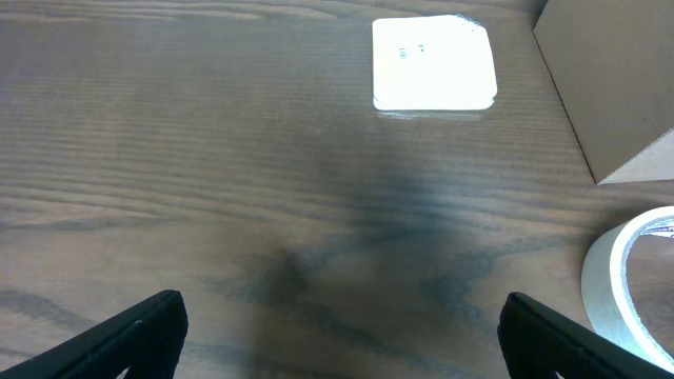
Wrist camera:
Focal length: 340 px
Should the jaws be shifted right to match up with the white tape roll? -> Yes
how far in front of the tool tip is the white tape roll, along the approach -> 3.7 centimetres
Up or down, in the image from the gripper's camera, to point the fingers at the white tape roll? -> Down
